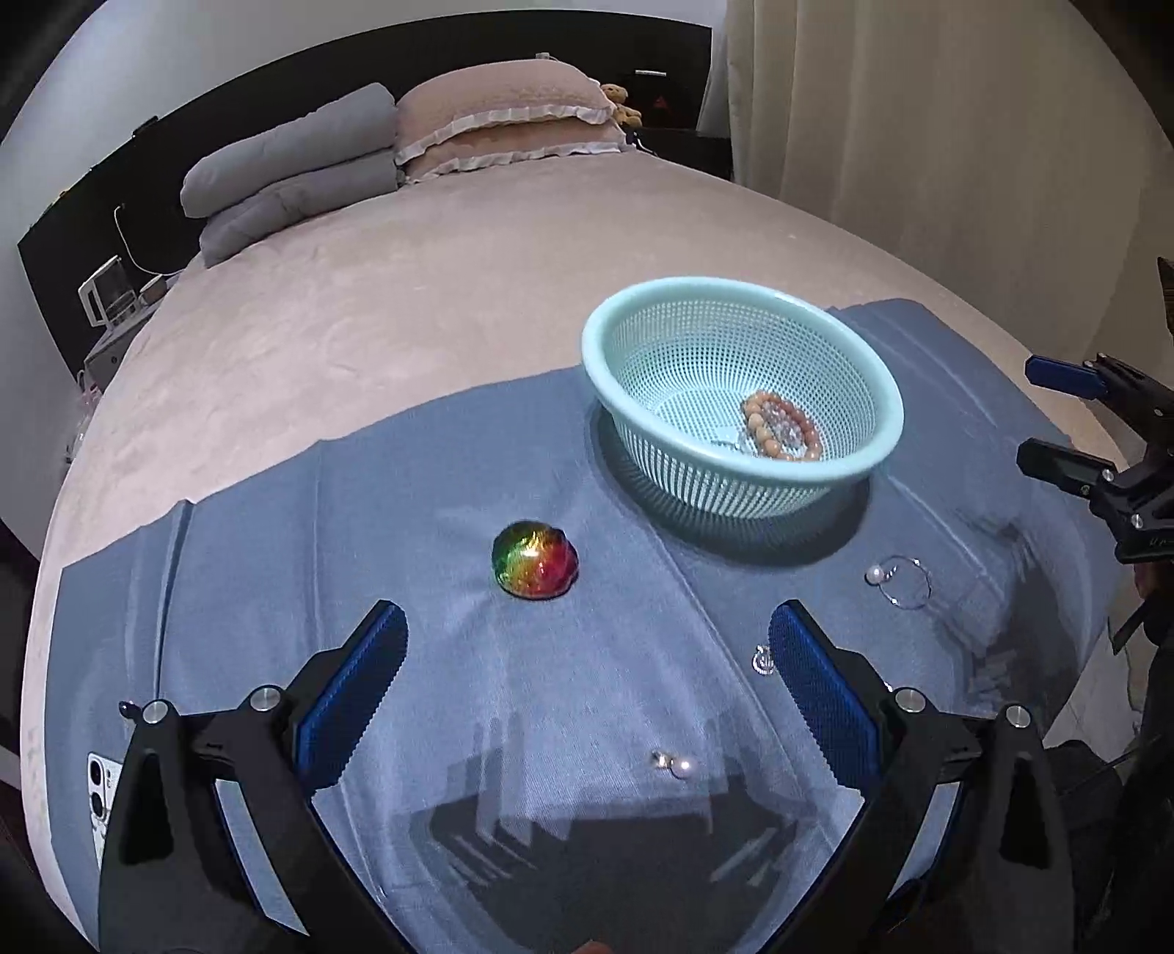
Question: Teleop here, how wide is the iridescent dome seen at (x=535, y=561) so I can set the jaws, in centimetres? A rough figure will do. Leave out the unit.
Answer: 5

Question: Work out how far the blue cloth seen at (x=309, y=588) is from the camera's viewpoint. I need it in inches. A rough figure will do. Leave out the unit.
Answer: 9

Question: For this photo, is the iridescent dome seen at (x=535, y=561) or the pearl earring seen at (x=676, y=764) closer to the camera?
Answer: pearl earring

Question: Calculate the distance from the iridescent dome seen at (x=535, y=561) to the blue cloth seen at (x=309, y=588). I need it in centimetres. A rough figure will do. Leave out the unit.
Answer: 14

